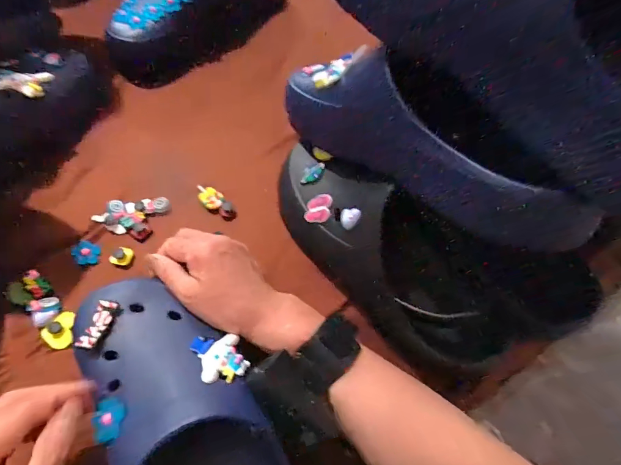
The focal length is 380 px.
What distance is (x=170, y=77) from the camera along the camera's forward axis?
0.51 meters

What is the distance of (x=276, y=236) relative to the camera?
400mm

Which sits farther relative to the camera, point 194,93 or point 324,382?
point 194,93

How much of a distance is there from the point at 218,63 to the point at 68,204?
277 mm

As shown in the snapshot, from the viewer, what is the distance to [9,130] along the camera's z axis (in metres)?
0.39

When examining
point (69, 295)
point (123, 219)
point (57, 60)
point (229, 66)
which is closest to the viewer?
point (69, 295)

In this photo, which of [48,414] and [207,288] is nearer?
[48,414]

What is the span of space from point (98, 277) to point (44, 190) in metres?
0.12

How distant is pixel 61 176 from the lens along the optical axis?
411 mm

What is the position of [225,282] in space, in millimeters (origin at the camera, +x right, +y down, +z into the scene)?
(-68, 40, 301)

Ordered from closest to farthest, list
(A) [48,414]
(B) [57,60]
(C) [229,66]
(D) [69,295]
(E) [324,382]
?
(A) [48,414] < (E) [324,382] < (D) [69,295] < (B) [57,60] < (C) [229,66]

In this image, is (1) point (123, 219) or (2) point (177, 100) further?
(2) point (177, 100)

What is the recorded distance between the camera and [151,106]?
486 millimetres

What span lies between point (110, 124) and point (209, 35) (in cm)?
19.0

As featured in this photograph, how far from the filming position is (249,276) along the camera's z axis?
1.028ft

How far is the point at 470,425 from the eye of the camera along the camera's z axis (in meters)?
0.28

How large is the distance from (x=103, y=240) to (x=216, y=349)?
0.19 metres

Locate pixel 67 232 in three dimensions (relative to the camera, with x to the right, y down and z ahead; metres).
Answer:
(-0.248, 0.000, 0.376)

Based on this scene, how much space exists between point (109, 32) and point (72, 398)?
1.458 feet

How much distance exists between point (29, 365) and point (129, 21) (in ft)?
1.35

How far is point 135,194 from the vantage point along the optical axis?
412 millimetres

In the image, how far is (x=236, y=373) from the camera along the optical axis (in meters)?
0.27

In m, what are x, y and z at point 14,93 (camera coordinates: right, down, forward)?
(-0.312, -0.147, 0.386)
